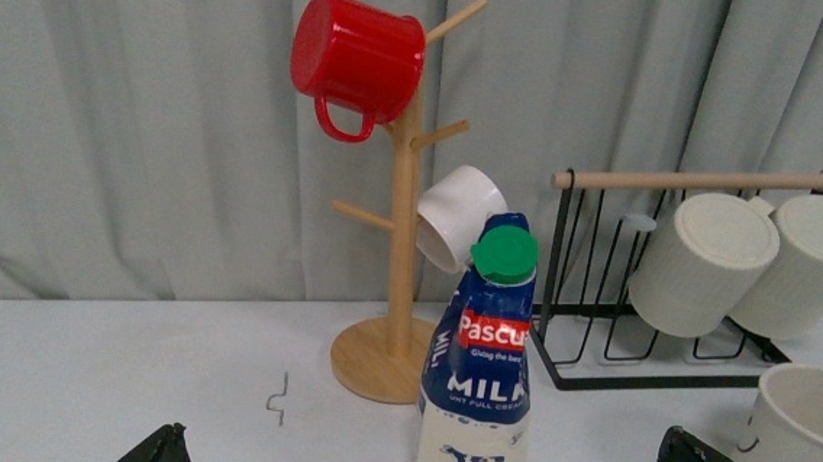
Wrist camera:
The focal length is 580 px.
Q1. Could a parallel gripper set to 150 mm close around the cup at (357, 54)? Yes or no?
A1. yes

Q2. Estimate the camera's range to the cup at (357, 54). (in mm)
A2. about 363 mm

